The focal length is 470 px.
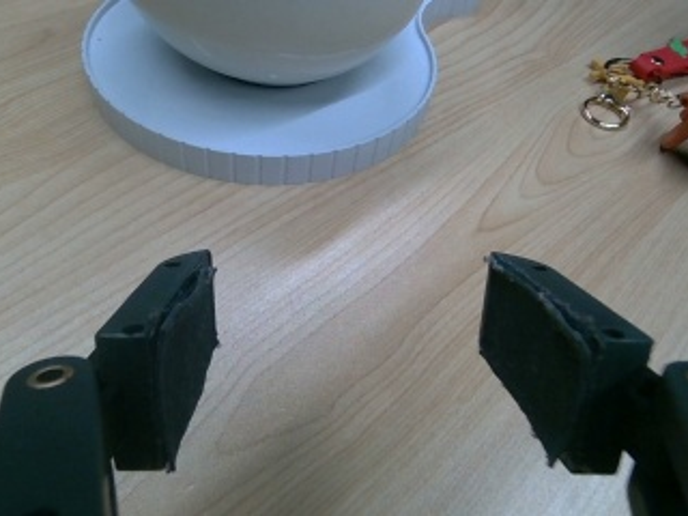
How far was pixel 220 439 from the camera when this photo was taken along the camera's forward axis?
0.432 ft

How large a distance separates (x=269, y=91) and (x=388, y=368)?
13.3cm

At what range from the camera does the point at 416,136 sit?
0.222 metres

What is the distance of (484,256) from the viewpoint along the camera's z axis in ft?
0.612

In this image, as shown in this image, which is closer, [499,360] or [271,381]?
[499,360]

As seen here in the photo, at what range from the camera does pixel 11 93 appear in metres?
0.200

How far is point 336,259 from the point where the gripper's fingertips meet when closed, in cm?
6.2

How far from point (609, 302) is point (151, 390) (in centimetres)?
17.3

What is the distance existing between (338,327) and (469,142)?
0.119m

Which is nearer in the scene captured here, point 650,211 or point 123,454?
point 123,454

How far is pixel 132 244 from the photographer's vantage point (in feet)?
0.540

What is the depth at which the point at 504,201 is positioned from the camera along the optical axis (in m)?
0.206

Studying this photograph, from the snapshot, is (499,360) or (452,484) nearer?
(499,360)

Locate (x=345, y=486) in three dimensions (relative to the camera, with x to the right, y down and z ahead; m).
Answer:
(0.000, 0.064, 0.130)

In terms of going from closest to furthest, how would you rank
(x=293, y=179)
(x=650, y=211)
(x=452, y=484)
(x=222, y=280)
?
(x=452, y=484) < (x=222, y=280) < (x=293, y=179) < (x=650, y=211)

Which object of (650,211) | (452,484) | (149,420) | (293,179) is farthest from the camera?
(650,211)

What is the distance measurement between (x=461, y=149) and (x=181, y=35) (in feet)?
0.429

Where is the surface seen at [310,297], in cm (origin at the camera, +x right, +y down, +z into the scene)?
(-1.2, 1.4, 16.3)

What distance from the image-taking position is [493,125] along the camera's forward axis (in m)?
0.236

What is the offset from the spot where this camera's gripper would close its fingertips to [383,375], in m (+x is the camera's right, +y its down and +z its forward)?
(0.012, 0.031, 0.039)

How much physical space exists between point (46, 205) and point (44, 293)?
0.132 ft

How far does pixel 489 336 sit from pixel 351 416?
59 mm

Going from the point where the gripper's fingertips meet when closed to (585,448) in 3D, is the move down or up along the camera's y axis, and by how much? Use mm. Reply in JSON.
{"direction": "down", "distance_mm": 23}

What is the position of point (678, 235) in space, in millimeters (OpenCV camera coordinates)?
(142, -10, 211)

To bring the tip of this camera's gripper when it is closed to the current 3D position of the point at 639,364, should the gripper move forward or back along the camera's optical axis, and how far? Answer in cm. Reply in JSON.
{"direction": "back", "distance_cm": 4.3}

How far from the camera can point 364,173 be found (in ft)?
0.665

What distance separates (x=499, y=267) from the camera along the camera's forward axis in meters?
0.095
